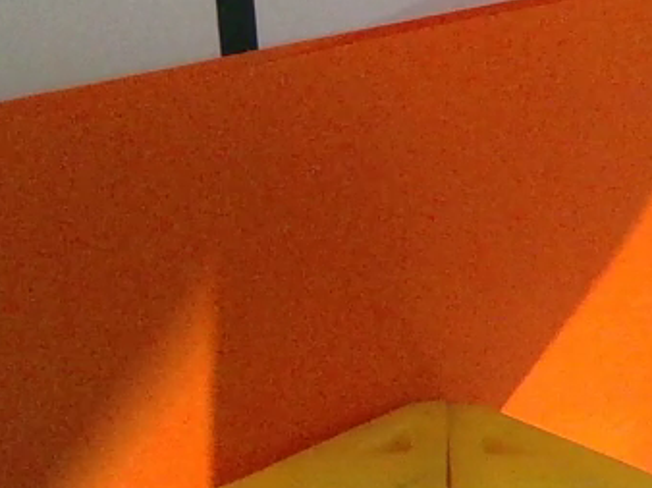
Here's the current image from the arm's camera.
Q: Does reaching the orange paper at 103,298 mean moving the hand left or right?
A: left
